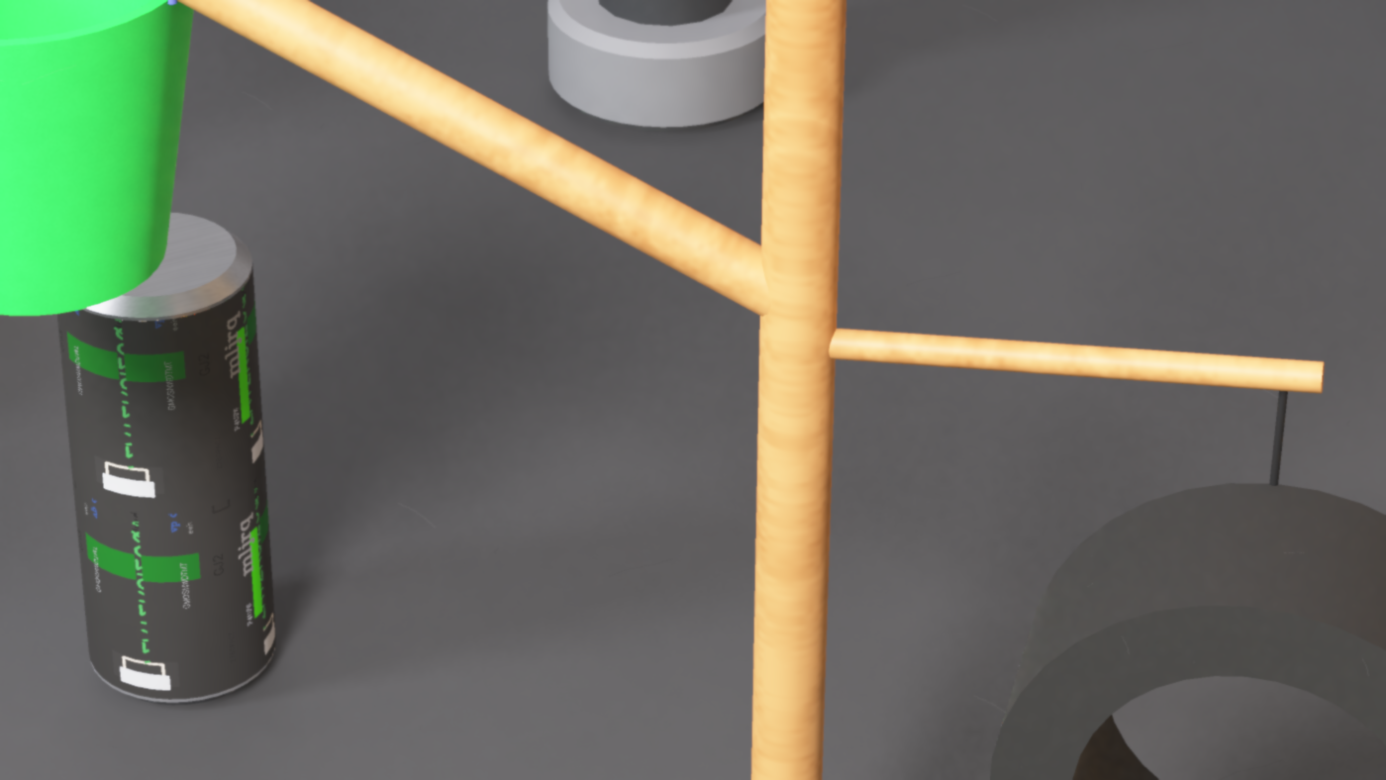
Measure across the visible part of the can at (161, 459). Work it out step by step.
Actual size ~ 5.2 cm
Opposite edges: (71, 465), (263, 453)
Apparent size = sqrt((263 - 71)**2 + (465 - 453)**2) = 192 px
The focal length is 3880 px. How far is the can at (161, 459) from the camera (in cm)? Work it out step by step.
Depth = focal length * actual size / apparent size = 3880 * 5.2 / 192 = 105.1 cm
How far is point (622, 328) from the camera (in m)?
1.267
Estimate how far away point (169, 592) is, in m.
1.068
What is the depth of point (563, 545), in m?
1.161
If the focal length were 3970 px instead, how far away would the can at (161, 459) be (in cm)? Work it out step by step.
Depth = focal length * actual size / apparent size = 3970 * 5.2 / 192 = 107.5 cm
